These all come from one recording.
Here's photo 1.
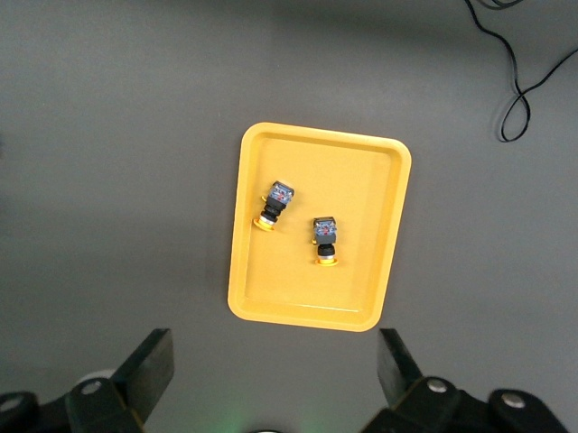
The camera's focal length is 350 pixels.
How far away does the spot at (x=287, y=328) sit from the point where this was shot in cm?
64.3 cm
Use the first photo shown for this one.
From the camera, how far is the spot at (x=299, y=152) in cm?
56.6 cm
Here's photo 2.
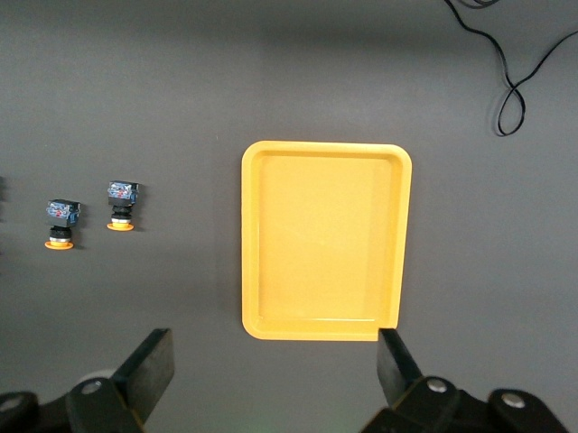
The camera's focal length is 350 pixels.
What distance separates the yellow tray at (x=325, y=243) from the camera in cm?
59.5 cm
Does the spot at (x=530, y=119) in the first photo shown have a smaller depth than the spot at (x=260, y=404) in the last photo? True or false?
true
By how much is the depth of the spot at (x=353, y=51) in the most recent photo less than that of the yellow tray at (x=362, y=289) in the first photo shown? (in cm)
8.5 cm
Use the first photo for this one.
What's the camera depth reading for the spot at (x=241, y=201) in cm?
55.8 cm
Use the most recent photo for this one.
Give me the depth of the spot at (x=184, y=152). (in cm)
56.7 cm
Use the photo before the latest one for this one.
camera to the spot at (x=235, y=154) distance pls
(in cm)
56.9 cm
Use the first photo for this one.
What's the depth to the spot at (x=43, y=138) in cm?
56.2 cm
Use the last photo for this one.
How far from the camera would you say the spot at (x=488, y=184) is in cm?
58.0 cm
